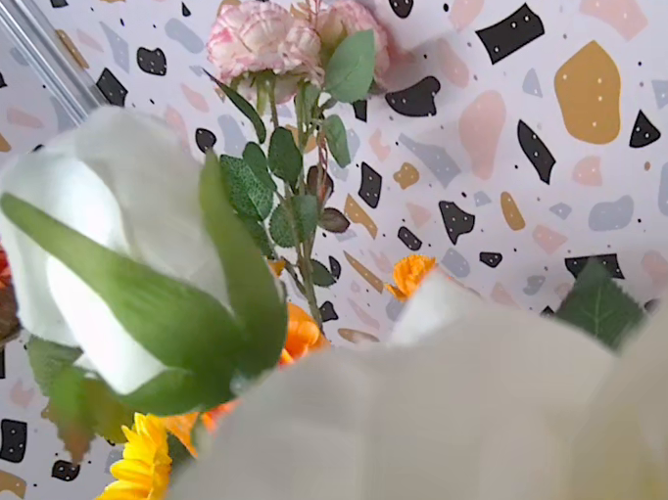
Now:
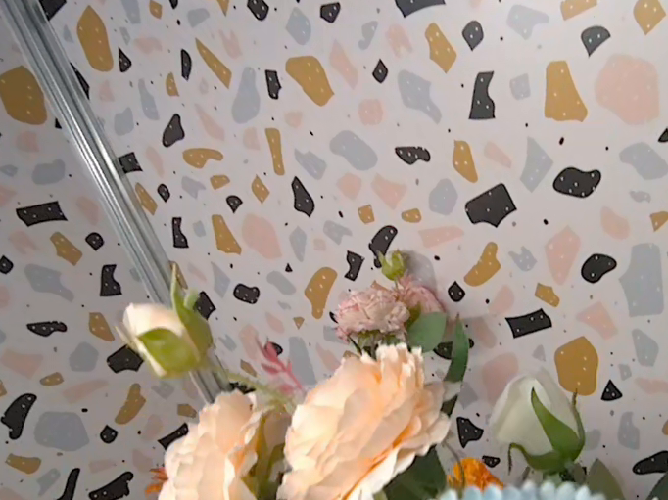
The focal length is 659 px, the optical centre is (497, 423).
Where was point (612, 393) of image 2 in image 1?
[645, 134]
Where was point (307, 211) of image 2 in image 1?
out of view
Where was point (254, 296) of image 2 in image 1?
[161, 64]
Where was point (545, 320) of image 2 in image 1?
[533, 23]
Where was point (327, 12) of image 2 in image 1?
out of view
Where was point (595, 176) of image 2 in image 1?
out of view
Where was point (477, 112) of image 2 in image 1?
out of view
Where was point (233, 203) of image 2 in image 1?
out of view
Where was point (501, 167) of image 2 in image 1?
out of view
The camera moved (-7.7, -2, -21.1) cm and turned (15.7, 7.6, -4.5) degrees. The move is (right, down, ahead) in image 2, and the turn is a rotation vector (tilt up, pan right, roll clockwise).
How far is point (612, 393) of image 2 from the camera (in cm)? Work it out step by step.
Match in image 1: (645, 134)
Lens distortion: small, but non-square pixels can throw off triangulation
Depth ≈ 72.6 cm
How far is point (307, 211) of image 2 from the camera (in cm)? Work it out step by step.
Match in image 1: out of view, so can't triangulate
Depth ≈ 79.7 cm
